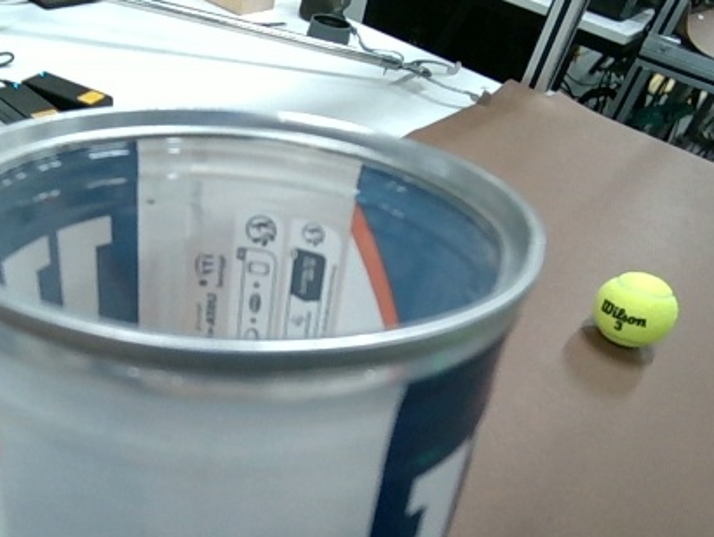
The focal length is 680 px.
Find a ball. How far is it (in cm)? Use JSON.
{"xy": [636, 304], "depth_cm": 58.9}
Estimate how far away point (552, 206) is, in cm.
80.2
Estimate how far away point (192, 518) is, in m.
0.07
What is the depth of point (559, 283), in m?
0.69
